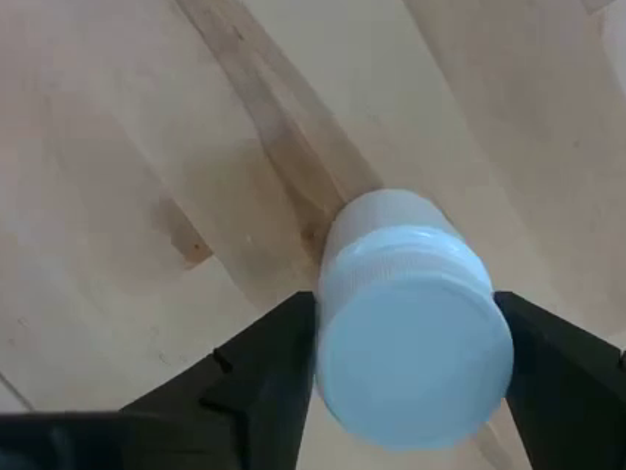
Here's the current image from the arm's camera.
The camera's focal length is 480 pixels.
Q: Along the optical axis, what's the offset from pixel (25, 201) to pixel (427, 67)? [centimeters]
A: -2.0
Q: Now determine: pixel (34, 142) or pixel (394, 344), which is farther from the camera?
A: pixel (34, 142)
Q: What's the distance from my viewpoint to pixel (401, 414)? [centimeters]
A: 9.1
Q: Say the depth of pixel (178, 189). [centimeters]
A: 15.0
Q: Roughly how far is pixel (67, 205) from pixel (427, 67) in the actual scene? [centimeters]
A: 11.5
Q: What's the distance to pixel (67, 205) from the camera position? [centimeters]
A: 15.4
